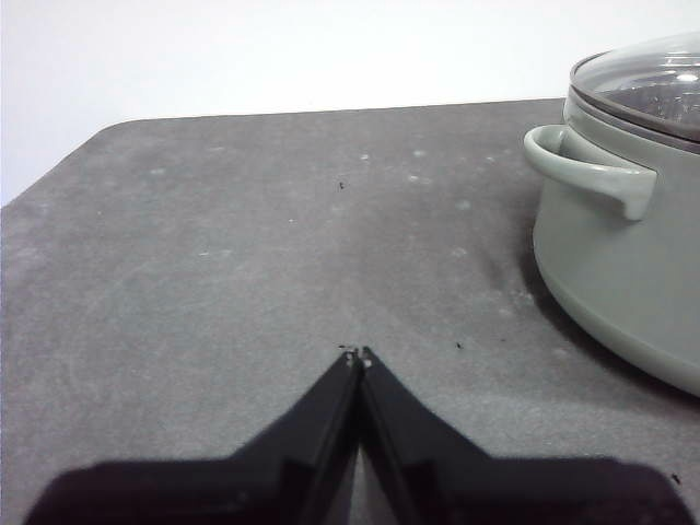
### Of the table near (251, 251) and the spot at (206, 135), which is a longer way from the camera?
The spot at (206, 135).

### The spot at (438, 329) and the spot at (447, 24): distance?
55.0 centimeters.

### Need to know if the spot at (447, 24) is further from the camera than the spot at (89, 260).
Yes.

### I need the depth offset of the spot at (515, 203) relative to the spot at (438, 329), please.
14.7 centimeters.

### What's the distance from my viewpoint to the spot at (361, 401)?
10.9 centimeters.

### How much is the distance from the spot at (468, 195) to the table near (251, 251)?
22.1 centimeters.

